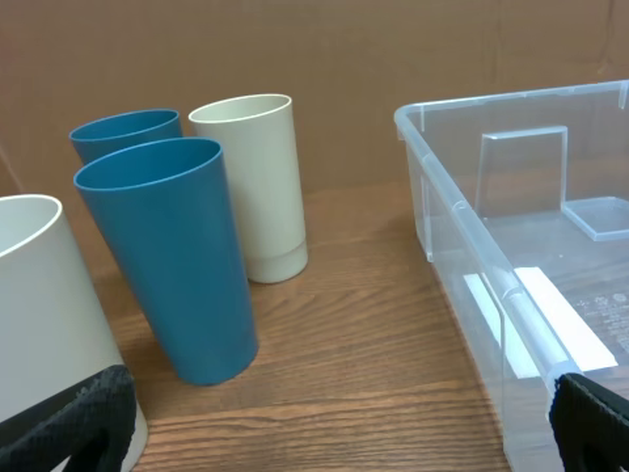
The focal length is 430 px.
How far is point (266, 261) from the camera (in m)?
0.411
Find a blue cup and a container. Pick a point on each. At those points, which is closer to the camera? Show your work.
Blue cup: pixel (155, 192), depth ≈ 23.3 cm
Container: pixel (600, 268), depth ≈ 38.4 cm
Depths: 23.3 < 38.4
Closer: blue cup
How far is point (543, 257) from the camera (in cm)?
40.7
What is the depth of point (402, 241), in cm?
47.1
